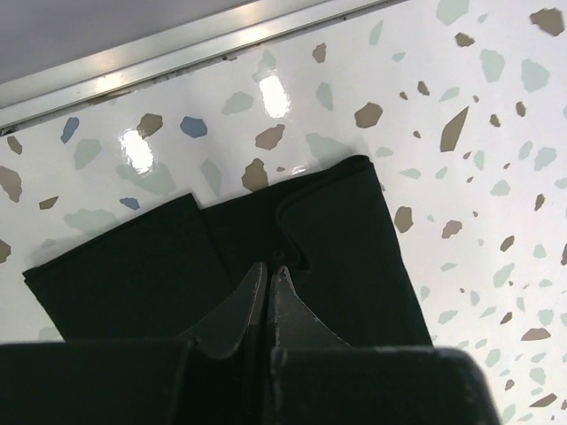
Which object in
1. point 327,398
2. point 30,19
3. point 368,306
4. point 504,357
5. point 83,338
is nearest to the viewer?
point 327,398

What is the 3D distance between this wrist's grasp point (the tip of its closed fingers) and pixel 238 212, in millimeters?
80

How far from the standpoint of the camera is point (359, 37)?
0.679 feet

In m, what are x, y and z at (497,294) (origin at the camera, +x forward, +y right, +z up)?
(0.269, 0.164, -0.062)

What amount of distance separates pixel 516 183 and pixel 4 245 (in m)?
0.340

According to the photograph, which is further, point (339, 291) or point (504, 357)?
point (504, 357)

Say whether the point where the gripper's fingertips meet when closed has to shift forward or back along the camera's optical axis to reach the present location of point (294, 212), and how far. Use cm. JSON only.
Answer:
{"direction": "forward", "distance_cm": 7.6}

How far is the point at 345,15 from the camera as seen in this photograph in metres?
0.205

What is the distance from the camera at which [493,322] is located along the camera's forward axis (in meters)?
0.275

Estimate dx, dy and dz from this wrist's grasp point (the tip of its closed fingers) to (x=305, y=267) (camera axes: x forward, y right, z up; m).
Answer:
(0.087, 0.019, -0.011)

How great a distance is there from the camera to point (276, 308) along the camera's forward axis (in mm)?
95

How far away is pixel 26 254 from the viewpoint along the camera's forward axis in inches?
8.18

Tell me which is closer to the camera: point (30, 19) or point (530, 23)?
point (30, 19)

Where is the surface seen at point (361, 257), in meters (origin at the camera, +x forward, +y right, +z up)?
(0.241, 0.050, -0.029)

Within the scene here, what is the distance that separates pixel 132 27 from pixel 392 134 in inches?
6.63

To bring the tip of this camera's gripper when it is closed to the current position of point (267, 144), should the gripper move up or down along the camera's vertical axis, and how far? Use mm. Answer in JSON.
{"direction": "up", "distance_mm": 68}

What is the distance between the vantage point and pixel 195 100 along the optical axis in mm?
202

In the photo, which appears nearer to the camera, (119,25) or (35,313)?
(119,25)

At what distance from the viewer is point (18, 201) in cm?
20.0

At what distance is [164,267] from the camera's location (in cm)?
21.8

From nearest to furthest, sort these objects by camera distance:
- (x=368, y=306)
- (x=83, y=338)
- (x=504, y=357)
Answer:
(x=83, y=338) < (x=368, y=306) < (x=504, y=357)

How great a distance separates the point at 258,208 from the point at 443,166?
0.129 m

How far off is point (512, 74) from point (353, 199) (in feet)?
0.443

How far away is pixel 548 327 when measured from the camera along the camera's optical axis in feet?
0.935

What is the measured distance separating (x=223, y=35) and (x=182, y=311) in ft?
0.571

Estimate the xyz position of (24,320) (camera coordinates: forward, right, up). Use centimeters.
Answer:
(21.8, -16.9, -6.7)

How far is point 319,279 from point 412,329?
0.293 ft
